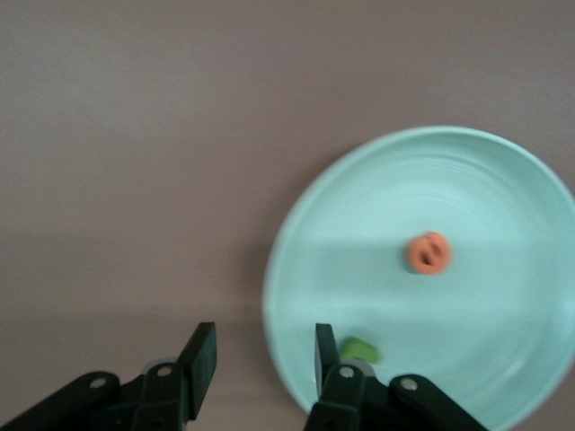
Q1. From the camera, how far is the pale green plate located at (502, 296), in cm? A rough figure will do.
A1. 23 centimeters.

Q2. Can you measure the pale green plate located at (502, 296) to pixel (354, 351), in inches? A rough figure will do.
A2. 4 inches.

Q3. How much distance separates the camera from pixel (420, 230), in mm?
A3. 216 millimeters.

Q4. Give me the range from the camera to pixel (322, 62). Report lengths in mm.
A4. 206 millimeters.

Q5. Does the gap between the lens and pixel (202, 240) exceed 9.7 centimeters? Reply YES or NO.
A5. YES.

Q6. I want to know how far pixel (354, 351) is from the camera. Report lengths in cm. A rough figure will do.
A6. 22 centimeters.

